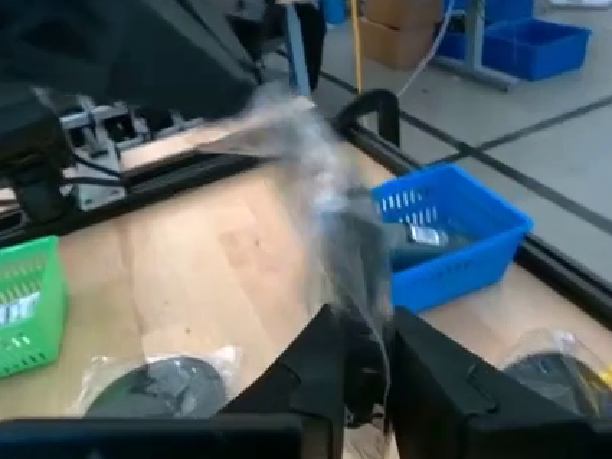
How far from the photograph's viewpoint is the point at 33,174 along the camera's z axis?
49.6 cm

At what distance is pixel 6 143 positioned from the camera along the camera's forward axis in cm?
45.6

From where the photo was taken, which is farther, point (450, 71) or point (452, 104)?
point (450, 71)

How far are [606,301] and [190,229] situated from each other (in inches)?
15.04

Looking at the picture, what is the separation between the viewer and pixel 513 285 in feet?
1.183

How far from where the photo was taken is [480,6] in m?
2.790

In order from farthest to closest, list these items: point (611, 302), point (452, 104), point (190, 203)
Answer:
point (452, 104), point (190, 203), point (611, 302)

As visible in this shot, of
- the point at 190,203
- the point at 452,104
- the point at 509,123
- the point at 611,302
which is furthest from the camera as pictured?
the point at 452,104

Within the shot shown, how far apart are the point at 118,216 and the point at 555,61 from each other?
2.950 meters

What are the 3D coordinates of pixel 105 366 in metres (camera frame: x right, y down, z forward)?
(-0.155, 0.106, 0.360)

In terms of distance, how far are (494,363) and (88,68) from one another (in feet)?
0.956

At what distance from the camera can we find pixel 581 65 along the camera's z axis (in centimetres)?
286.0

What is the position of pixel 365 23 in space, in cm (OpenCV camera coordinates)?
(43.6, -150.8, 346.0)

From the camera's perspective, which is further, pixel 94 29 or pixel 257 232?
pixel 257 232

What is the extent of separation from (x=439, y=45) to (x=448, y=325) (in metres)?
3.284

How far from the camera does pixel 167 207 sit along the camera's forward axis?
21.50 inches

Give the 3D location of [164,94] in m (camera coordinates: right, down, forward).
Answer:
(-0.034, -0.032, 0.113)

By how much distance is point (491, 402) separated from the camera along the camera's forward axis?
6.0 cm

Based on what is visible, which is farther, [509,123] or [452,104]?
[452,104]

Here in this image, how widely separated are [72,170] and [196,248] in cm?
20.9

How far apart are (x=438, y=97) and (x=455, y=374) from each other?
297.0 cm

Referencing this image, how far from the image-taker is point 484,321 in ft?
1.103

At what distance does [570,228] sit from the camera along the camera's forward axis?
166.5 cm
